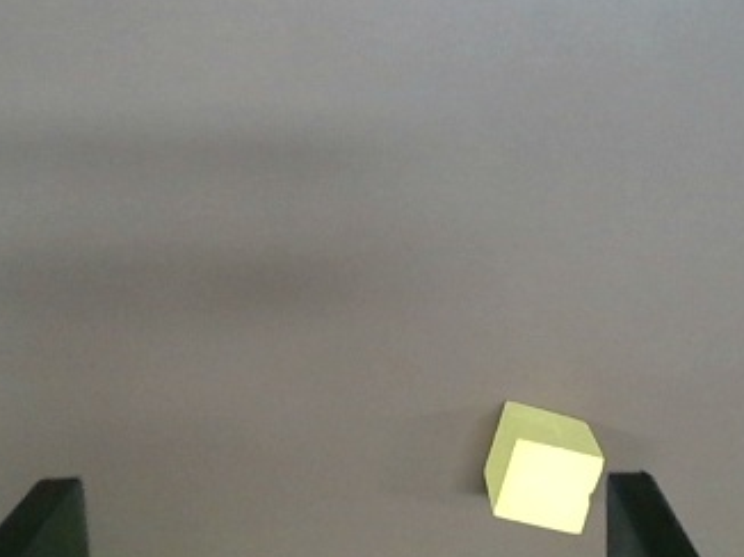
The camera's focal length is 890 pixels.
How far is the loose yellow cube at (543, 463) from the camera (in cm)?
60.9
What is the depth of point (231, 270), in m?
0.623
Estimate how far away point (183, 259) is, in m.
0.621
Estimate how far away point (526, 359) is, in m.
0.638
